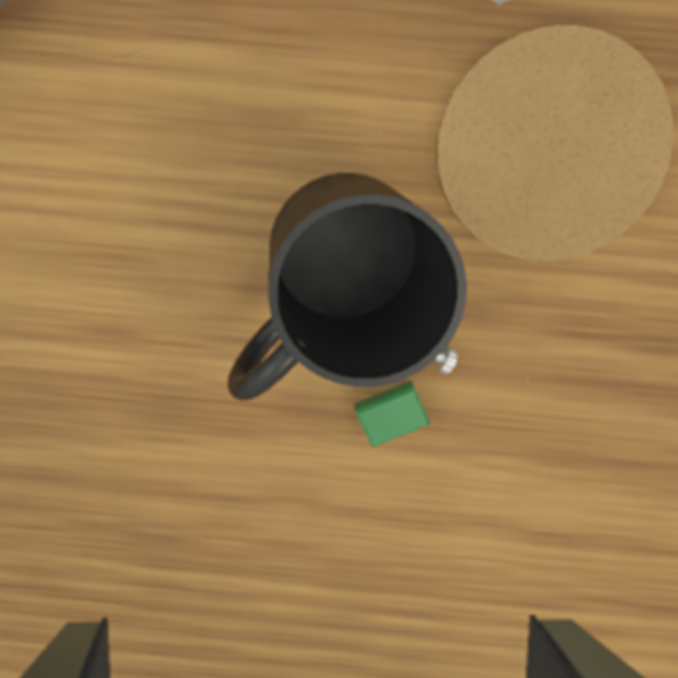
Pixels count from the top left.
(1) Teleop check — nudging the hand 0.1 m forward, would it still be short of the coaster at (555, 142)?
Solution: Yep
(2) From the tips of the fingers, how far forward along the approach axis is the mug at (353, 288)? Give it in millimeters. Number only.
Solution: 251
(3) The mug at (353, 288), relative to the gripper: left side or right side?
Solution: right
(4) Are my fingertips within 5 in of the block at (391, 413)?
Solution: Nope
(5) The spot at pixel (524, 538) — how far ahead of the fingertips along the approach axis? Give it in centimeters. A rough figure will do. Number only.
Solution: 26
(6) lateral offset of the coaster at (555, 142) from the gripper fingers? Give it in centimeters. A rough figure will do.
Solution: 12 right
